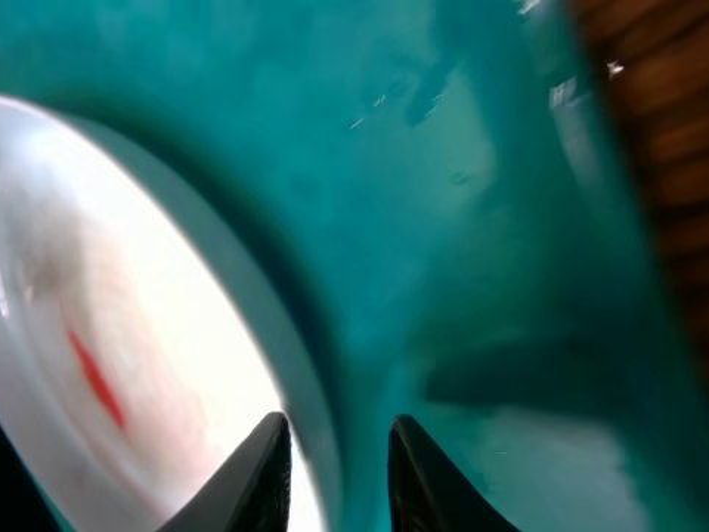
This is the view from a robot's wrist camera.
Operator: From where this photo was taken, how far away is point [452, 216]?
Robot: Looks like 8.7 cm.
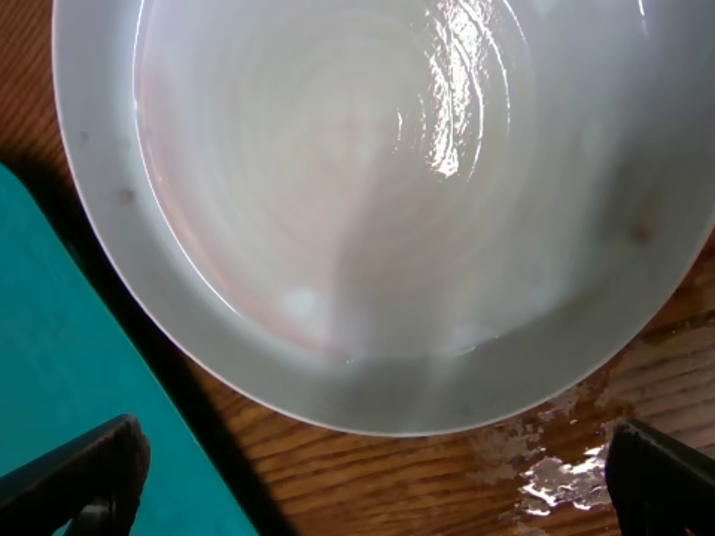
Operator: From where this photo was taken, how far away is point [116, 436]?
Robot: Looks like 8.7 cm.
